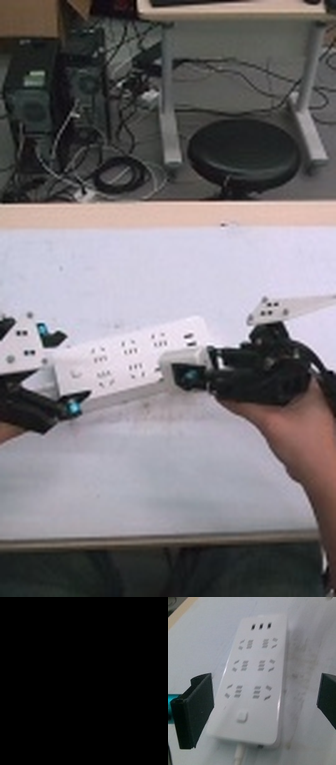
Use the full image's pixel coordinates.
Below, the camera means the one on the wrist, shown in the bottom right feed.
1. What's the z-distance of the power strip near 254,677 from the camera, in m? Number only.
0.207
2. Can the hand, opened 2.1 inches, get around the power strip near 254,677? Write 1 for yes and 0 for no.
0
